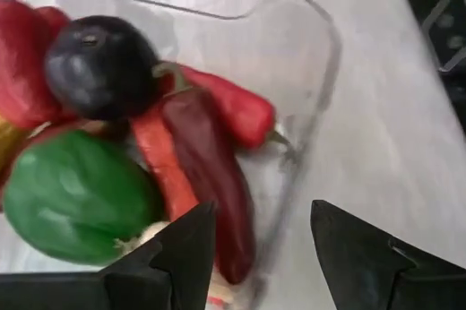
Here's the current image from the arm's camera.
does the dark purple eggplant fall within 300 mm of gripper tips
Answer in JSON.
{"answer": true}
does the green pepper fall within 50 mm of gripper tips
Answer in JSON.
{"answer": false}
